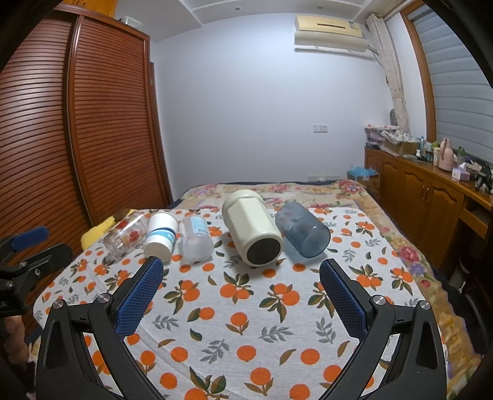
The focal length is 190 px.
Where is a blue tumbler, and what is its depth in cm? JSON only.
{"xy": [305, 232], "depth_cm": 28.4}
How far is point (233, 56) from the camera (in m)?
1.74
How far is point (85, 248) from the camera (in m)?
0.49
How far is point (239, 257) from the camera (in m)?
0.33
